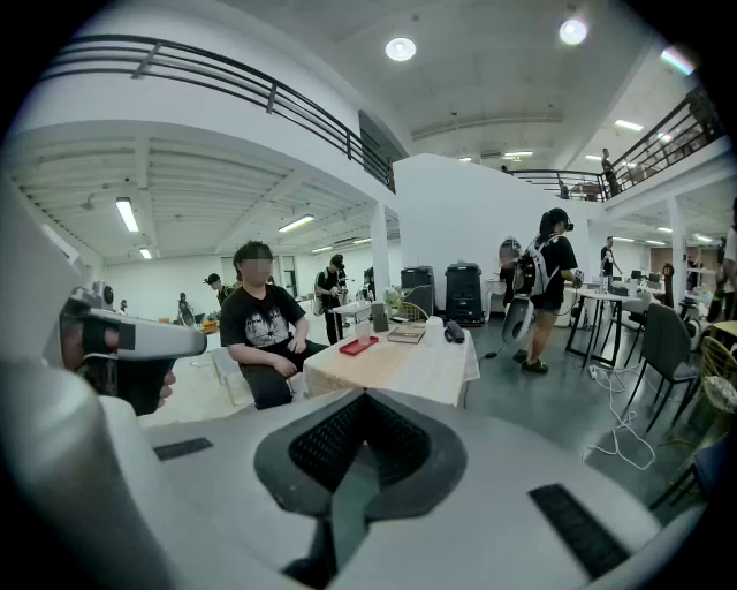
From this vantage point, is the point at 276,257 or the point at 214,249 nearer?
the point at 214,249

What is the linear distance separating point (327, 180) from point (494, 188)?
3.061m

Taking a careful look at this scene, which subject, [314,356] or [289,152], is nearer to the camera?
[314,356]

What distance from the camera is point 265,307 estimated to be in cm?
100.0

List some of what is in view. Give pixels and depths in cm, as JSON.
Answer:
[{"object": "tray", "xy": [358, 345], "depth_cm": 84.7}]

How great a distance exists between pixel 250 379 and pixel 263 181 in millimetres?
2664

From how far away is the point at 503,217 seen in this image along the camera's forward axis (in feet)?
8.509

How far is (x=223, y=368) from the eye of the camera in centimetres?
153.8

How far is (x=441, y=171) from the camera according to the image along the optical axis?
2970mm

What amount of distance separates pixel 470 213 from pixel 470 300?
170.2 centimetres

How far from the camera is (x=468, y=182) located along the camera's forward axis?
2.777 meters

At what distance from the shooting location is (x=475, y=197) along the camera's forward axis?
2.774 meters

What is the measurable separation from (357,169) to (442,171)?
73.84 inches

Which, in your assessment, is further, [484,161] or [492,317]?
[484,161]

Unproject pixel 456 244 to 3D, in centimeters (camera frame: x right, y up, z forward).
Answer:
(170.4, 105.1, 307.4)

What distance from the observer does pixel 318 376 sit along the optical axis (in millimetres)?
649

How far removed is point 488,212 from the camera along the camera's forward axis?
8.885 feet

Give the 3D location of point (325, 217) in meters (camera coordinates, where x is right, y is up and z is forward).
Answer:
(-1.078, 2.040, 4.020)
